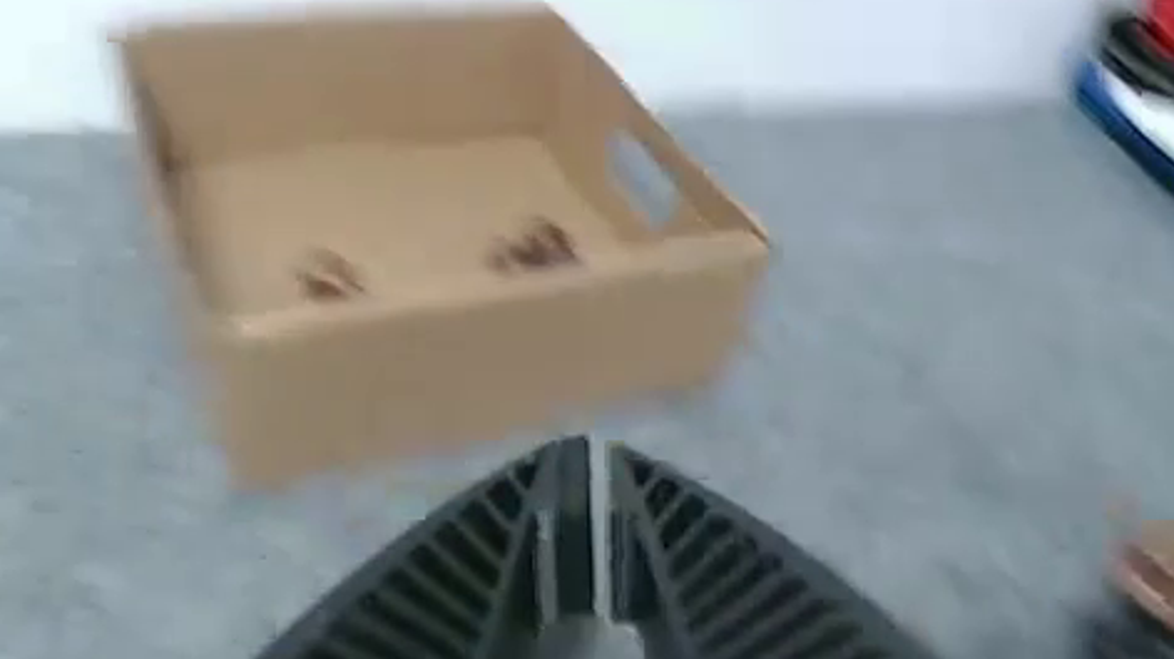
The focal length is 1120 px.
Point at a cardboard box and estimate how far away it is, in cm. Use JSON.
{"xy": [401, 142], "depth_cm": 53.3}
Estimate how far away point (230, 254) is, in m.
0.444
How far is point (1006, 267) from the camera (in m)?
0.559
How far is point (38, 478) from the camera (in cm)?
34.5
